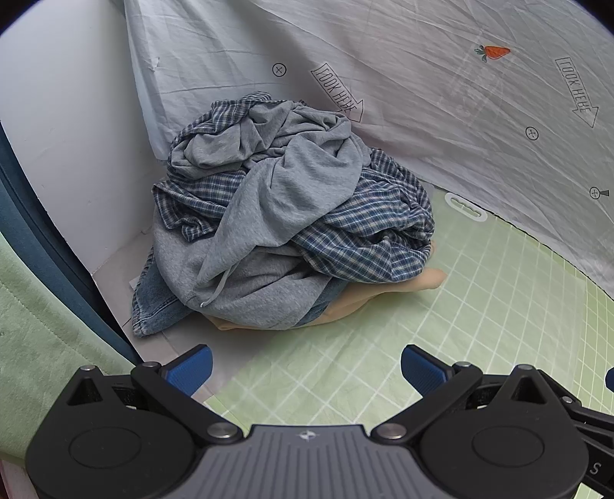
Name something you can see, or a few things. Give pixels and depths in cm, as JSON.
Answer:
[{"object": "blue plaid shirt", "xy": [368, 242], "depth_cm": 27.8}, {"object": "white wall", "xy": [69, 154], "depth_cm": 26.8}, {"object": "grey hooded sweatshirt", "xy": [276, 200], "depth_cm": 25.3}, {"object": "tan garment", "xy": [361, 303], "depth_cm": 34.7}]

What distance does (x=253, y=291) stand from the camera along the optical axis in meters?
0.28

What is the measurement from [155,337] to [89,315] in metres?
0.09

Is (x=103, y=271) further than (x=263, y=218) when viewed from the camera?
Yes

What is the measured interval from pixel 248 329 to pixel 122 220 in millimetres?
282

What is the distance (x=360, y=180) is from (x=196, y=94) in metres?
0.24

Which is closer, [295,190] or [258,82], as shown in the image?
[295,190]

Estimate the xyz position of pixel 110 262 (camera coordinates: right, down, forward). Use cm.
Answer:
(-31.7, -3.7, 40.1)

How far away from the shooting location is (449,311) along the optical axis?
1.160 ft

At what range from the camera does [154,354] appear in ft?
1.01

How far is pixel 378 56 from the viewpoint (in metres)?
0.37

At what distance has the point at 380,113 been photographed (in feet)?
1.50

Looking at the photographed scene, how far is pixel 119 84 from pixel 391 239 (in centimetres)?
41.1

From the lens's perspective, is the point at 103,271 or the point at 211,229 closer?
the point at 211,229

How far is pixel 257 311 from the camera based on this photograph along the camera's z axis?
267 millimetres

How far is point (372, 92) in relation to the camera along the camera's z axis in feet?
1.39

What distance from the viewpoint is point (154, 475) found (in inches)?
1.67

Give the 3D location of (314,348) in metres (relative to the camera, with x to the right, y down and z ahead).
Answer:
(0.010, 0.071, 0.323)
